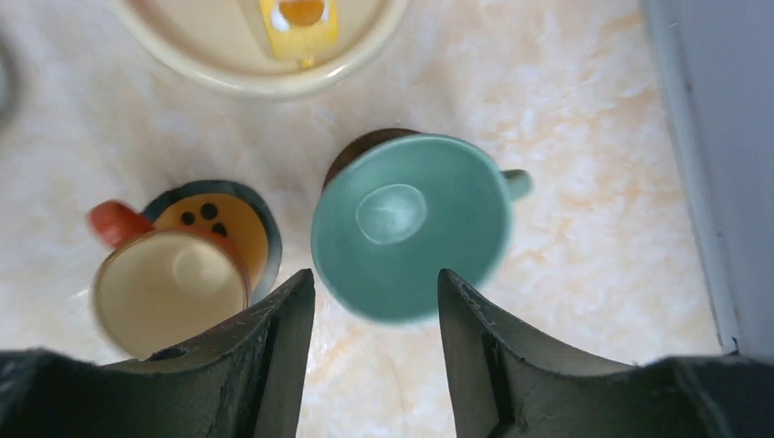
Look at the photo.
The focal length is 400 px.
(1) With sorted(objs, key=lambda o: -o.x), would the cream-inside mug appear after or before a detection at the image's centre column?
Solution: after
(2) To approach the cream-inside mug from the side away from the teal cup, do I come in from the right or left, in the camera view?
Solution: left
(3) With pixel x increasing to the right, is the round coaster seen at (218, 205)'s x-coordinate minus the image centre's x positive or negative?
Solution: negative
